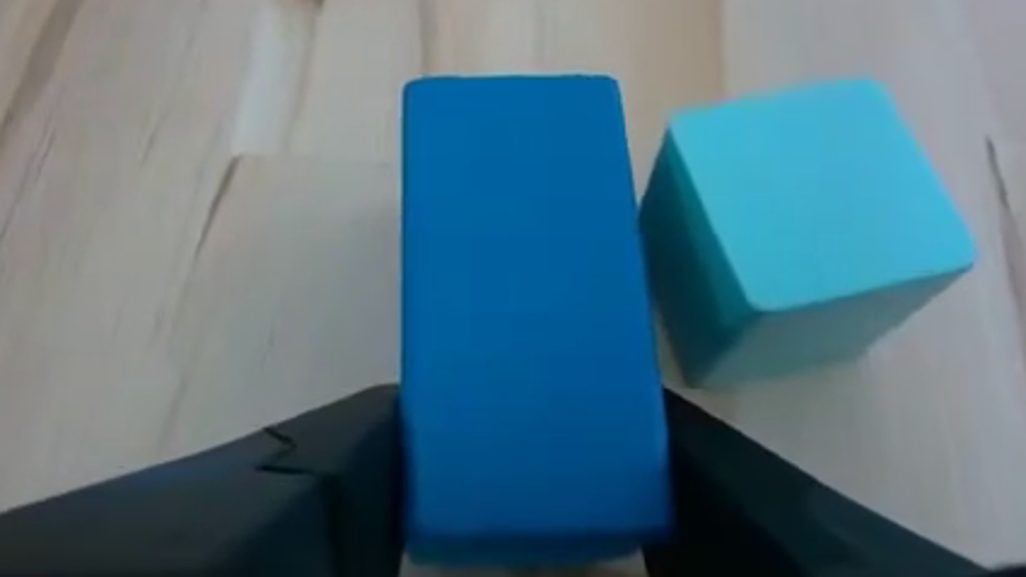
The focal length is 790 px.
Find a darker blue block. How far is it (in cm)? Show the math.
Position in the image: (529, 307)
Endpoints: (401, 325), (652, 316)
Apparent size = sqrt((652 - 401)^2 + (325 - 316)^2) = 251 px
Real size ≈ 2.8 cm
Depth = focal length * real size / apparent size = 790 * 2.8 / 251 = 8.8 cm
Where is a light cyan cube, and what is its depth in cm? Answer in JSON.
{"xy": [795, 247], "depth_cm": 9.5}
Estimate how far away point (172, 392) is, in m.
0.122
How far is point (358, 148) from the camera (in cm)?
14.0
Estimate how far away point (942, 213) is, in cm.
9.6
